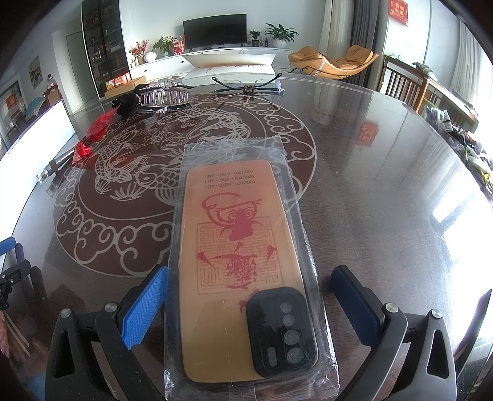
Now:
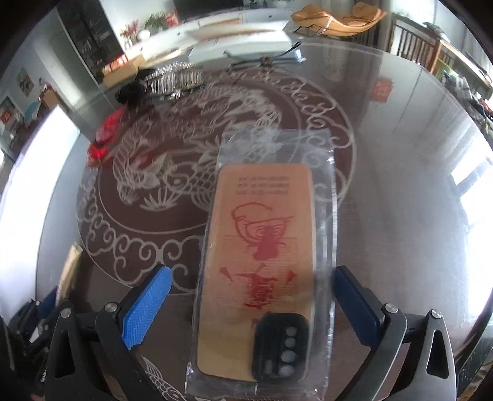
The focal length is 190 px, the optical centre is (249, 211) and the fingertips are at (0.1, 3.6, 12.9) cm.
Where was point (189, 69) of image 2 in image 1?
[179, 88]
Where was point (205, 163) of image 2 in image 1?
[173, 166]
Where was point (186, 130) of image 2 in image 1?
[165, 139]
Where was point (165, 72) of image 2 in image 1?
[157, 87]
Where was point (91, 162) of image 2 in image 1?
[77, 157]
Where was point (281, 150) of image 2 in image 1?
[244, 157]
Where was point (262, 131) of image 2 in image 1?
[230, 143]
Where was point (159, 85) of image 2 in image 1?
[150, 98]
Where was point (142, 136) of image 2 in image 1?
[126, 141]
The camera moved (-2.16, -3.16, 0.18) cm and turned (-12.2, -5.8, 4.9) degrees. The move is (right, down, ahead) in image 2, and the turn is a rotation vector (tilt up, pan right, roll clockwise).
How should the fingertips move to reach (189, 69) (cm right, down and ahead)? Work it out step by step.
In image 1: (179, 88)
Lens distortion: too large to triangulate
Estimated depth ≈ 19.2 cm
Right of the camera ≈ -8.0 cm
Down from the camera ≈ -19.0 cm
From the fingertips = (right, down, depth) − fingertips = (-8.0, -19.0, 19.2) − (0.1, 3.6, 12.9) = (-8.1, -22.6, 6.3) cm
Would closing now pinch that exact spot? no
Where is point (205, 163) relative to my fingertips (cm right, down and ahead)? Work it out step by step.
In image 1: (173, 166)
Lens distortion: small
Corrected for the turn = (173, 166) rotated by (12.2, 5.8, -4.9) degrees = (185, 129)
Shift in y = 129 − 163 = -34 px
Pixels from centre = 129 − 211 = -82 px
Depth = (focal length × move down − pixels from centre × move ahead) ÷ shift = (190 × (-3.16) − (-82) × 0.18) ÷ (-34) = (-600.4 − (-14.76)) ÷ (-34) = -585.64 ÷ (-34) = 17.2 cm
Right of the camera ≈ -4.2 cm
Down from the camera ≈ -4.5 cm
From the fingertips = (right, down, depth) − fingertips = (-4.2, -4.5, 17.2) − (0.1, 3.6, 12.9) = (-4.3, -8.1, 4.3) cm
Would closing now pinch that exact spot? no
